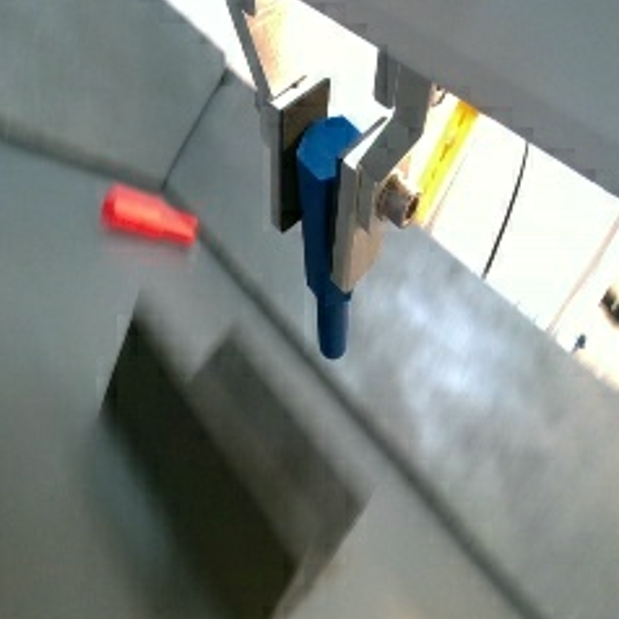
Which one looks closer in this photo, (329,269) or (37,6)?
(329,269)

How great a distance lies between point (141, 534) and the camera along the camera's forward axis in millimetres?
173

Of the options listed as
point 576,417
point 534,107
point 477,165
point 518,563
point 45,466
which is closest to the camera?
point 534,107

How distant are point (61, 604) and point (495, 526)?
0.324m

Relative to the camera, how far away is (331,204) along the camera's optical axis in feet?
0.425

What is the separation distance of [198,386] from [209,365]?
82mm

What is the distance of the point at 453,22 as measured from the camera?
68mm

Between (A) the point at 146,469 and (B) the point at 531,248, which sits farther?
(B) the point at 531,248

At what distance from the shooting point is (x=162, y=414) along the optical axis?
18.7 cm

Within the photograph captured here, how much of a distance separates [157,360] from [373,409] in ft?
0.804

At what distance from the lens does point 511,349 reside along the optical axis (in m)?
0.419

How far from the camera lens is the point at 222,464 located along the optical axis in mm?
169

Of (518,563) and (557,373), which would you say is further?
(557,373)

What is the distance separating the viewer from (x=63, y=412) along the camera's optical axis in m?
0.193

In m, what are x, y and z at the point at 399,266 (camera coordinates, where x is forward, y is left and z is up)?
(0.465, -0.101, 0.036)

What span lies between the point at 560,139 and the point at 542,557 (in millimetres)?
353

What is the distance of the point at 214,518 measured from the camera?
6.72 inches

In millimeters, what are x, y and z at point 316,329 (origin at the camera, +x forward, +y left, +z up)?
(428, -6, -15)

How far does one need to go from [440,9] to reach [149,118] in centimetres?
50.9

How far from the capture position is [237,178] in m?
0.529

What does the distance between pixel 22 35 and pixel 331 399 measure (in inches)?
15.37

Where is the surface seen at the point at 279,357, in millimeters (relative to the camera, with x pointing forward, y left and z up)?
(384, 28, -34)

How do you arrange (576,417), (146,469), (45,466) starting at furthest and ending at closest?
1. (576,417)
2. (146,469)
3. (45,466)
